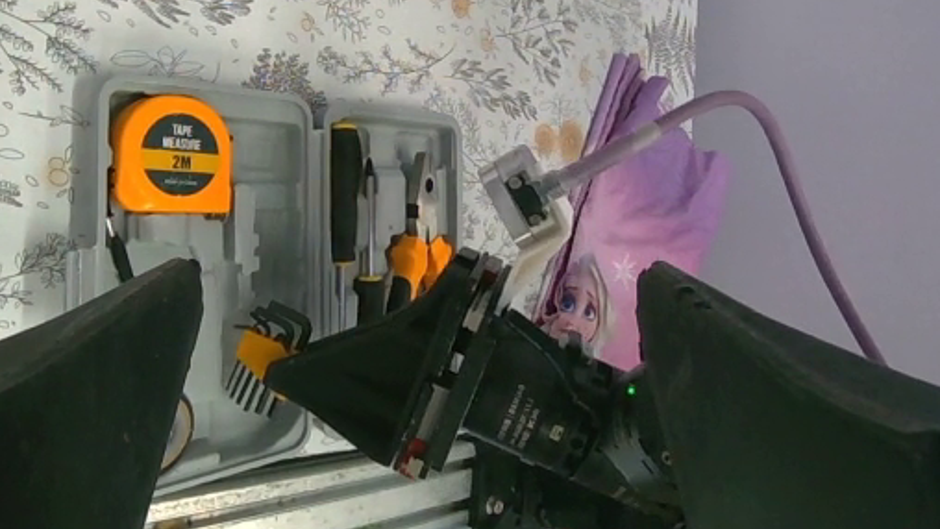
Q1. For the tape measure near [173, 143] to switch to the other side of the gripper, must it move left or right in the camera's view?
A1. right

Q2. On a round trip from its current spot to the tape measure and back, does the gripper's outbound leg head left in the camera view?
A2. yes

